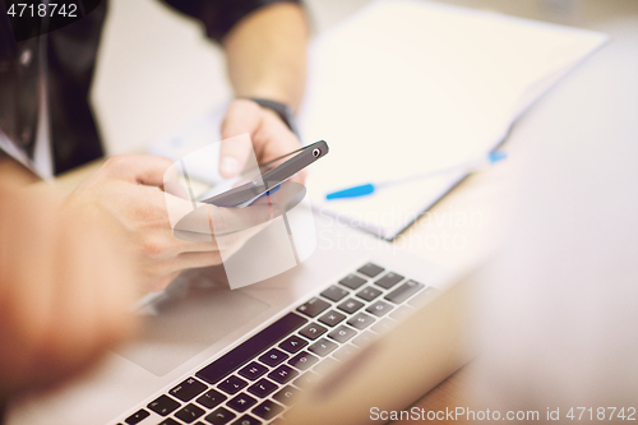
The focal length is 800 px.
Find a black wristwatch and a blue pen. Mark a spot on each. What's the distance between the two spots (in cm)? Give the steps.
Black wristwatch: at (280, 112), depth ≈ 74.1 cm
Blue pen: at (419, 176), depth ≈ 66.8 cm
Gap across the image ≈ 13.4 cm
Depth gap = 74.1 - 66.8 = 7.3 cm
Distance = √(gap across the image² + depth gap²) = √(13.4² + 7.3²) = 15.3 cm
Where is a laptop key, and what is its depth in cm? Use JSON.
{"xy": [252, 347], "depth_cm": 51.6}
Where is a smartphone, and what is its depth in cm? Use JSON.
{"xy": [268, 176], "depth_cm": 54.3}
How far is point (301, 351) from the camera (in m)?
0.51
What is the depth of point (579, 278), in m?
0.56
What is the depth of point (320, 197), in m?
0.67
